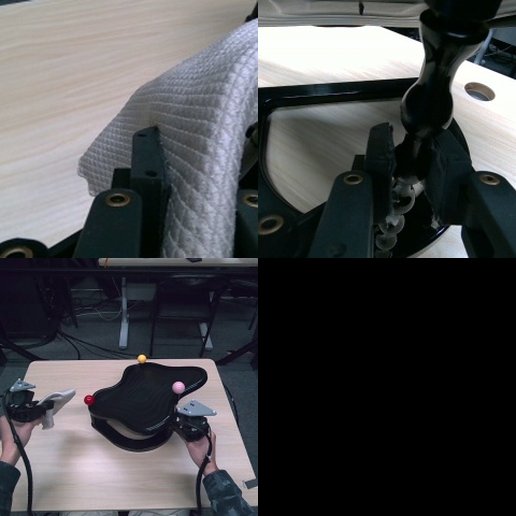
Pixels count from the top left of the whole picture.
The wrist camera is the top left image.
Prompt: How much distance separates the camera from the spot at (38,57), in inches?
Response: Around 13.9in.

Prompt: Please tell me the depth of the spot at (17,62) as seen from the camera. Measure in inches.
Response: Around 13.7in.

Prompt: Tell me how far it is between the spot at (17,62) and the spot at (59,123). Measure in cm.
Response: Around 10.0cm.

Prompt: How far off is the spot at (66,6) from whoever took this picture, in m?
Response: Around 0.413m.

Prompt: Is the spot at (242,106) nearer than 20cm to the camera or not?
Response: Yes.

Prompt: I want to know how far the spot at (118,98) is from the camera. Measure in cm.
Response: Around 32.6cm.

